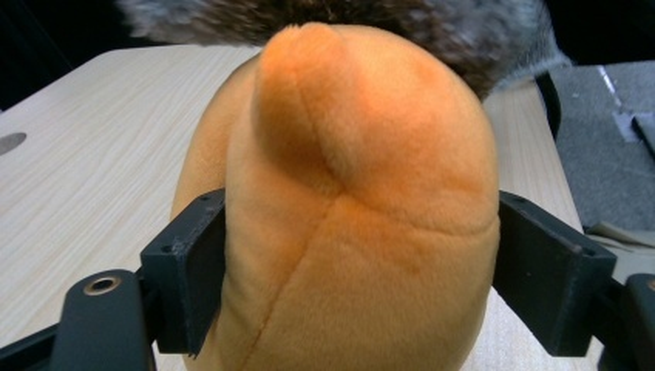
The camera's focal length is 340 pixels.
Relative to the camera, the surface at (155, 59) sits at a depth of 46.9 cm.
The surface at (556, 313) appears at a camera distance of 6.4 cm.
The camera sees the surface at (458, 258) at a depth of 6.5 cm.
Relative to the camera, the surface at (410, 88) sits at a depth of 6.1 cm.
